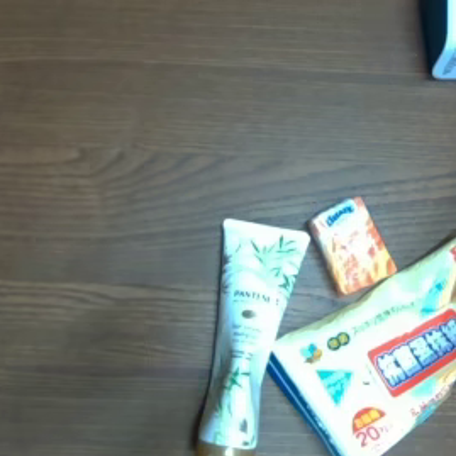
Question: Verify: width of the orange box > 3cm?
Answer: Yep

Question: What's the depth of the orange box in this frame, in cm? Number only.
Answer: 48.3

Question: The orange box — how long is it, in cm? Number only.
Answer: 7.6

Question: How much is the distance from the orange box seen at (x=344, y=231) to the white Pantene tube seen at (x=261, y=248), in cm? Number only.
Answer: 7.4

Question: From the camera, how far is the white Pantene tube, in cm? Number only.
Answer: 48.1

